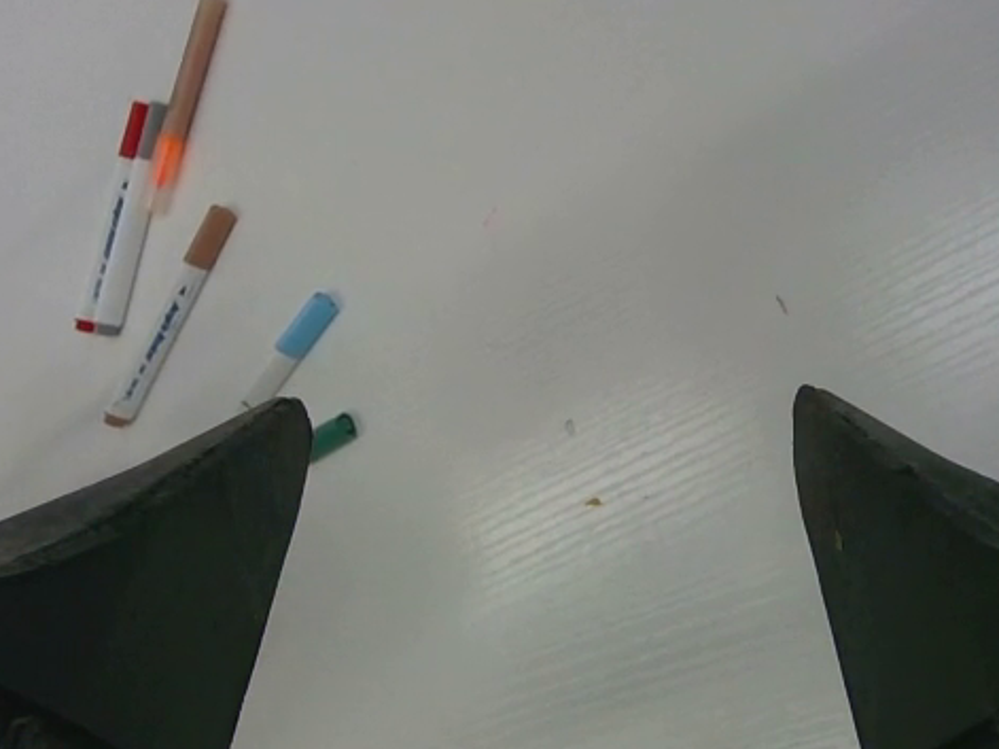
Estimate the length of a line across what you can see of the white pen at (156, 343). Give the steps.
Real size ≈ 12.1 cm
Endpoints: (115, 425), (225, 209)
Size in the image = √((225 - 115)² + (425 - 209)²) = 242 px
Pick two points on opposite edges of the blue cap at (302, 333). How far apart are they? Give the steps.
Real size ≈ 3.3 cm
Endpoints: (286, 354), (330, 297)
Size in the image = √((330 - 286)² + (354 - 297)²) = 72 px
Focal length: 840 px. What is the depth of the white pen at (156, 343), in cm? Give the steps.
Distance from the camera = focal length × real size / size in the image = 840 × 12.1 / 242 = 42.0 cm
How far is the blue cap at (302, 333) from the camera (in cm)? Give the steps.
Distance from the camera = focal length × real size / size in the image = 840 × 3.3 / 72 = 38.5 cm
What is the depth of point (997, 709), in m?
0.077
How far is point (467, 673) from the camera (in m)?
0.320
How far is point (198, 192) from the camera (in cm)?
41.5
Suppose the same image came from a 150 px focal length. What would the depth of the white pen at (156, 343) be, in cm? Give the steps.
Distance from the camera = focal length × real size / size in the image = 150 × 12.1 / 242 = 7.5 cm
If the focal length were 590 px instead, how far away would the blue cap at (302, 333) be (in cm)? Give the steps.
Distance from the camera = focal length × real size / size in the image = 590 × 3.3 / 72 = 27.0 cm
